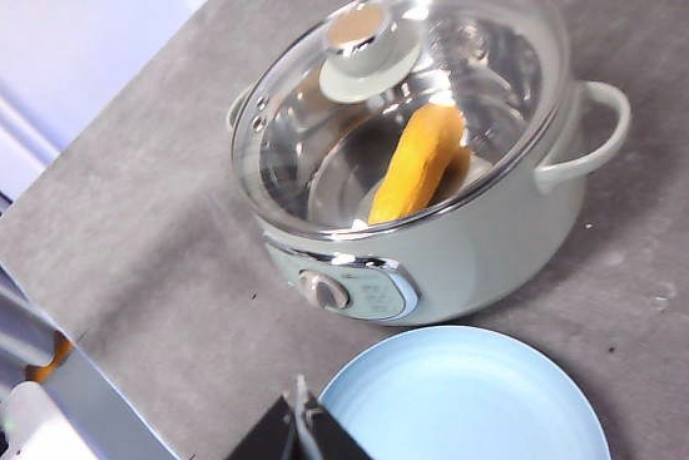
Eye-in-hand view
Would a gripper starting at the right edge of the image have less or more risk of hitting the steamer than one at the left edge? more
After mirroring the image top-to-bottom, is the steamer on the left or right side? right
